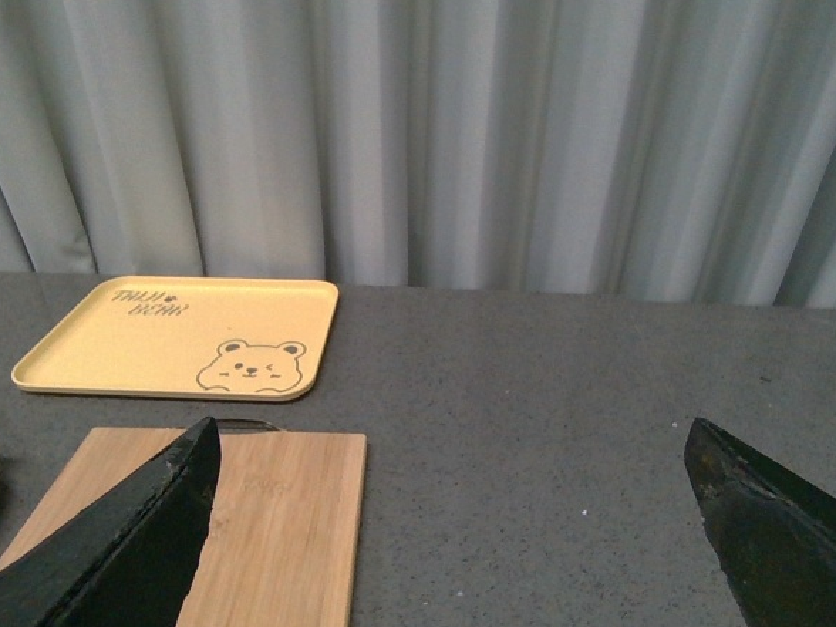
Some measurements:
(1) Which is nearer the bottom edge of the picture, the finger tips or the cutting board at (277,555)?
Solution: the cutting board at (277,555)
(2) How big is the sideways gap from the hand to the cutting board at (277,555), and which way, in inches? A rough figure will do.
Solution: 3 inches left
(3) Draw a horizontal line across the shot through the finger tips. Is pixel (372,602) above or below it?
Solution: below
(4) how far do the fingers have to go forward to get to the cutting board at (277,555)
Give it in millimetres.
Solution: 166 millimetres
